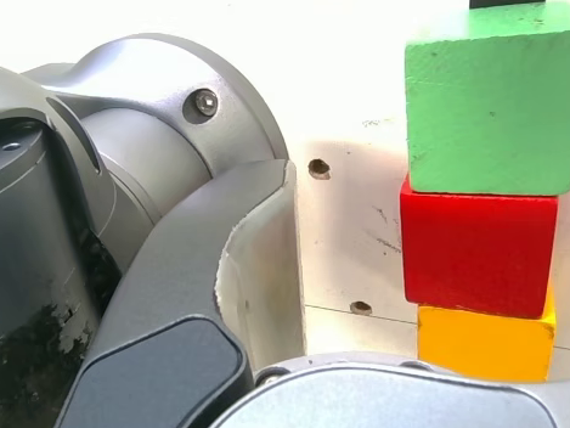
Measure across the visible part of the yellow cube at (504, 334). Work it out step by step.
Actual span ≈ 4.0 cm
Opposite edges: (418, 334), (554, 334)
Span in the image = 554 - 418 = 136 px
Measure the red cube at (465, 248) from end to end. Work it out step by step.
Actual span ≈ 3.9 cm
Opposite edges: (403, 240), (551, 259)
Span in the image = sqrt((551 - 403)^2 + (259 - 240)^2) = 149 px
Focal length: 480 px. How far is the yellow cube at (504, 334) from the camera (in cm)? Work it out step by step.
Depth = focal length * actual span / span in the image = 480 * 4.0 / 136 = 14.1 cm
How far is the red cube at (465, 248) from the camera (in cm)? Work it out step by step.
Depth = focal length * actual span / span in the image = 480 * 3.9 / 149 = 12.6 cm
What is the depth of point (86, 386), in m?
0.067
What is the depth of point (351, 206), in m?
0.188
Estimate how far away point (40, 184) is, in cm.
10.4
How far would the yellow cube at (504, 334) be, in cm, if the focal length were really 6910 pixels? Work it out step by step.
Depth = focal length * actual span / span in the image = 6910 * 4.0 / 136 = 203.2 cm
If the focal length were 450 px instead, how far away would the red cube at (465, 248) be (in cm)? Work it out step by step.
Depth = focal length * actual span / span in the image = 450 * 3.9 / 149 = 11.8 cm
